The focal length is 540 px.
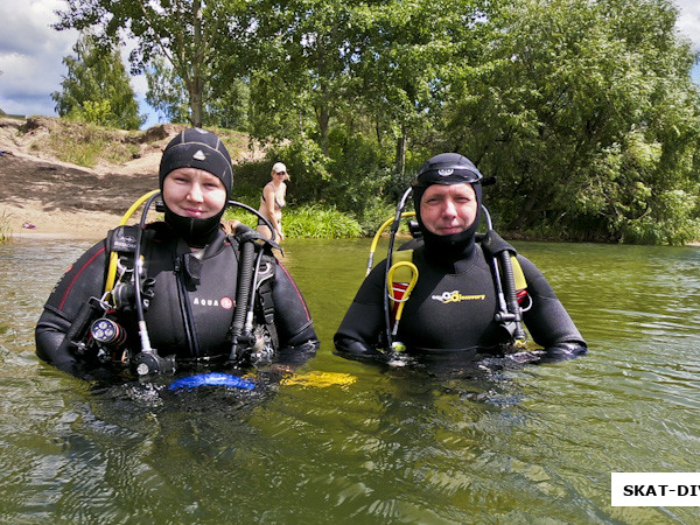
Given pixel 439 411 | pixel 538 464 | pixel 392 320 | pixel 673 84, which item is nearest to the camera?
pixel 538 464

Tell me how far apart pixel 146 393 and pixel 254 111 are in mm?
17872

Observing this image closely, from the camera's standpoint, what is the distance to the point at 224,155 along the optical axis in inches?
113

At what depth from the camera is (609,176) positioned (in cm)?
1984

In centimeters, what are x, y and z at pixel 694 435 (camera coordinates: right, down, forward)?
(154, 78, 254)

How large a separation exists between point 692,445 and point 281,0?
17.8 metres

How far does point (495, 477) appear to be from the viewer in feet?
6.61

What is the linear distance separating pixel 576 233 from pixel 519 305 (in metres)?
20.1

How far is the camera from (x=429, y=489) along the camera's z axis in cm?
191

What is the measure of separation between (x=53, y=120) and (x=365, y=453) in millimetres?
29328

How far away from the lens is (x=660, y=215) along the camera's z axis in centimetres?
2043

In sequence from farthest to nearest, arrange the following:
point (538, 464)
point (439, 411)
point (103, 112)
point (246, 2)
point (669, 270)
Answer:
point (103, 112), point (246, 2), point (669, 270), point (439, 411), point (538, 464)

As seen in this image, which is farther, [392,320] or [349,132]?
[349,132]

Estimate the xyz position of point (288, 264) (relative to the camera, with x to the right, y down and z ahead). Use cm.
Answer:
(-109, 3, 936)

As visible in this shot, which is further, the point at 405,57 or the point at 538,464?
the point at 405,57

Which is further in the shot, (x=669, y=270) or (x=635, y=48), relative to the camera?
(x=635, y=48)

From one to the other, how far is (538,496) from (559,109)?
20.5 meters

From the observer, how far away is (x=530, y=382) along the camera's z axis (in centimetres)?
312

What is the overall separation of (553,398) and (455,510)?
136cm

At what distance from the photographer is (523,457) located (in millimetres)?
2184

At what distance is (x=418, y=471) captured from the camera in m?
2.04

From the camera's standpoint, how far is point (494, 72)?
20443 mm

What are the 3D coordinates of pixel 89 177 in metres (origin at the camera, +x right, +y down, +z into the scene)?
(-10.99, -3.56, 21.76)
